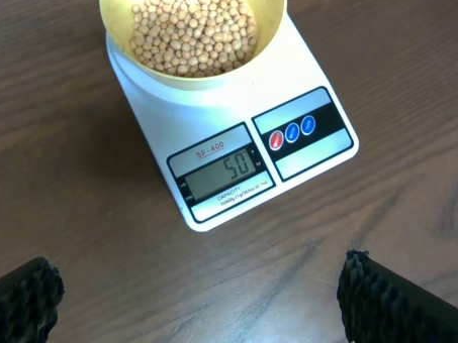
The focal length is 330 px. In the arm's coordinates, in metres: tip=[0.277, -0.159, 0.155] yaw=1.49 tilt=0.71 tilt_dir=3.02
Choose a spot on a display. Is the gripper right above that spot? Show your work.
Display: at (219, 172)
Spot straight below the gripper: (191, 259)
Gap right in the picture ~ 0.020 m
Gap up in the picture ~ 0.064 m
Picture right, in the arm's axes = (cos(yaw), sin(yaw)) = (cos(1.49), sin(1.49)) = (0.081, 0.997)
Picture up, in the arm's axes = (-sin(yaw), cos(yaw)) = (-0.997, 0.081)
Move = gap right * picture right + gap up * picture up = 0.020 * (0.081, 0.997) + 0.064 * (-0.997, 0.081) = (-0.062, 0.025) m
Target = tip + move = (0.277, -0.159) + (-0.062, 0.025) = (0.215, -0.134) m
Distance to move = sqrt((-0.062)**2 + 0.025**2) = 0.067 m
Lined up (within 0.02 m)? 0.067 >= 0.02, so no
